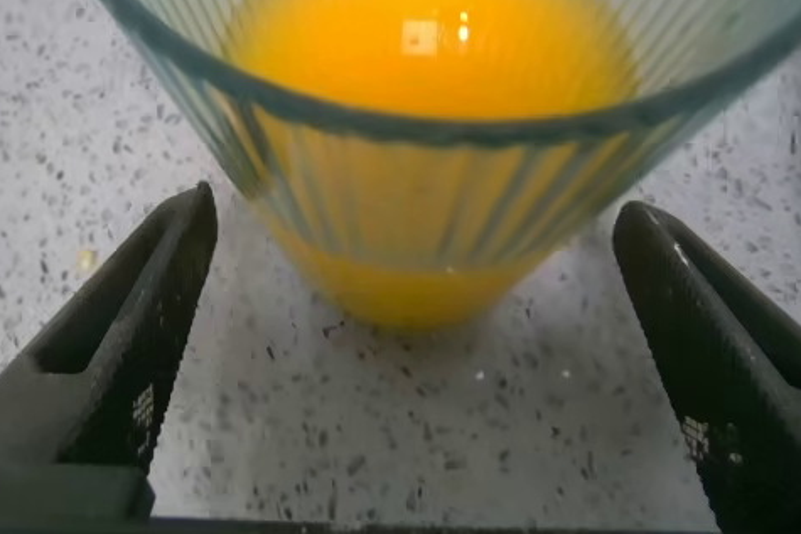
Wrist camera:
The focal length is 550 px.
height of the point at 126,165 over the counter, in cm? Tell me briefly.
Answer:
Its height is 0.0cm.
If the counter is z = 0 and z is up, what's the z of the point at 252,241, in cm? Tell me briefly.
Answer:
Its height is 0.0cm.
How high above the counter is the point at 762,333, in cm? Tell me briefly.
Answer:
Its height is 5.9cm.
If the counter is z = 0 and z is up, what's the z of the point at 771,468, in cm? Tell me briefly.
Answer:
It's 6.3cm up.
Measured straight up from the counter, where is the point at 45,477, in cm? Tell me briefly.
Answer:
Its height is 7.4cm.
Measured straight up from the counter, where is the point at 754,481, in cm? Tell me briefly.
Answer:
Its height is 5.9cm.
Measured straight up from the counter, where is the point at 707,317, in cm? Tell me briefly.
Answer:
Its height is 5.7cm.
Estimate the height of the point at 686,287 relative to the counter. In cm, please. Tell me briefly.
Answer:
Its height is 5.3cm.
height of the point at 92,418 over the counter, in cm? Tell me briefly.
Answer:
Its height is 6.8cm.
